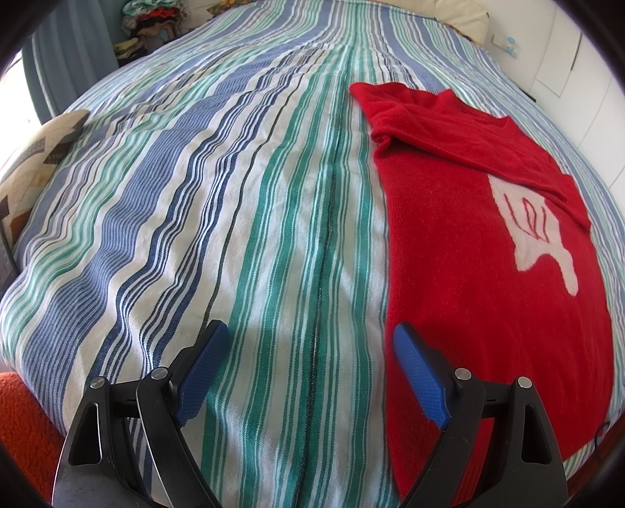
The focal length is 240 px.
Can you tell if the point at (426, 393) is closer to the camera than the point at (308, 225)?

yes

Is the point at (368, 308) at a shallower depth than the point at (315, 221)?

yes

Please identify which of the point at (277, 340) and the point at (222, 77) is nearest the camera.

Looks like the point at (277, 340).

